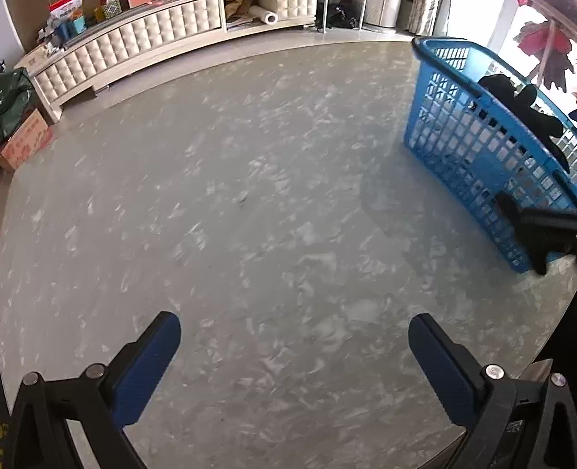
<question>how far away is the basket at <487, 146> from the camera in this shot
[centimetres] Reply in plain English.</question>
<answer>From the lens, the basket at <487, 146> is about 18.2cm away.</answer>
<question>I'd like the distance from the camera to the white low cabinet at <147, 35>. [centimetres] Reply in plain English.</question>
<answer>The white low cabinet at <147, 35> is at a depth of 95.7cm.</answer>
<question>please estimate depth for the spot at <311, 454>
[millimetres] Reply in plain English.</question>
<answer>In this image, the depth of the spot at <311, 454> is roughly 153mm.</answer>
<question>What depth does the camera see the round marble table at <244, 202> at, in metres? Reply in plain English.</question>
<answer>The z-distance from the camera to the round marble table at <244, 202> is 0.254m.</answer>
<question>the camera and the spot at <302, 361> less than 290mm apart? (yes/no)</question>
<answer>yes</answer>
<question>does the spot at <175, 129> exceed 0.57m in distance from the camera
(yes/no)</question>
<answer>no</answer>
